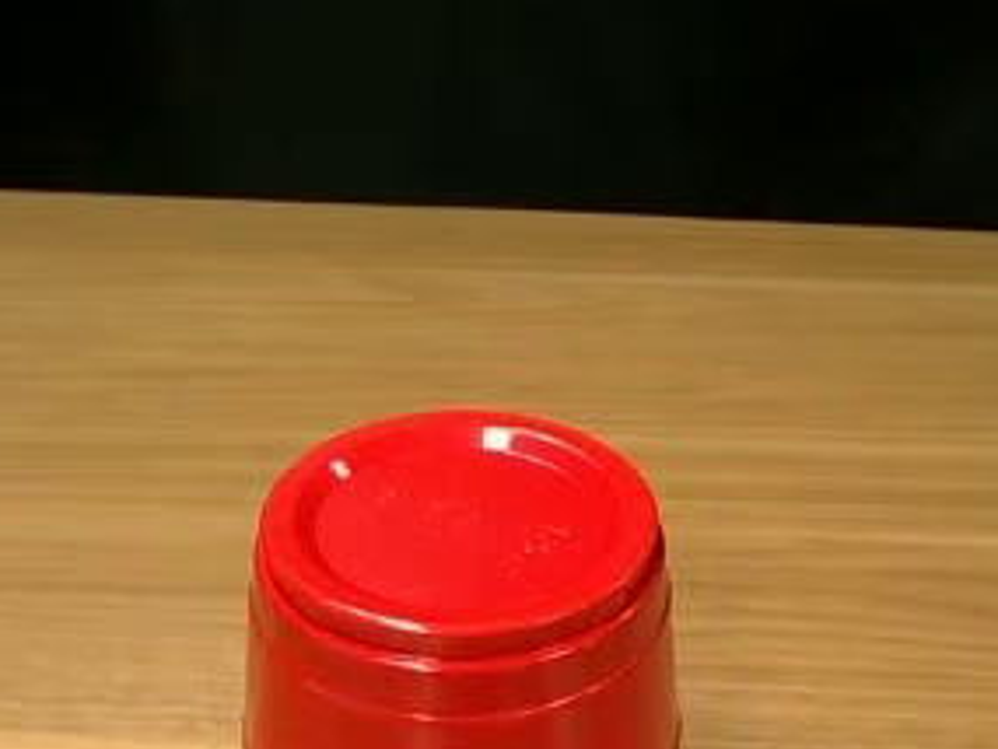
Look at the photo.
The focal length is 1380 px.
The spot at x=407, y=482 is 11.5 cm above the table.
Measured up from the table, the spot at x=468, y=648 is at 11.1 cm.
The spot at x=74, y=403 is 0.0 cm above the table.
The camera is 22.9 cm above the table.
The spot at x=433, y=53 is 5.6 cm above the table.
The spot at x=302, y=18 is 7.0 cm above the table.
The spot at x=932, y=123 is 3.4 cm above the table.
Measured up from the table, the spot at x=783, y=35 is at 7.0 cm.
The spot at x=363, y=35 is 6.3 cm above the table.
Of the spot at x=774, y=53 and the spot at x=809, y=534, the spot at x=809, y=534 is lower.
